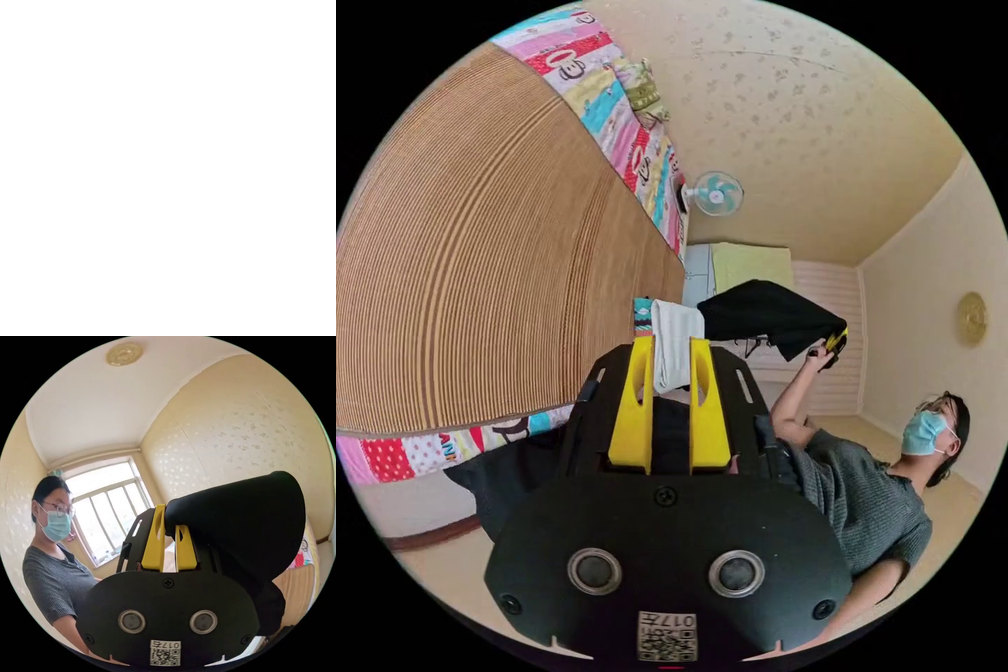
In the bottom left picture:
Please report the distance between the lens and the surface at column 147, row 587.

Maybe 4.2 cm.

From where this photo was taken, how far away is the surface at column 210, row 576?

Depth: 4.6 cm.

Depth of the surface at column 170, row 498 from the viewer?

I'd estimate 226.2 cm.

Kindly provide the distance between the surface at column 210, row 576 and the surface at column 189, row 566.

The distance is about 1.7 cm.

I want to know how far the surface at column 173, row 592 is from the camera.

Estimated at 4.0 cm.

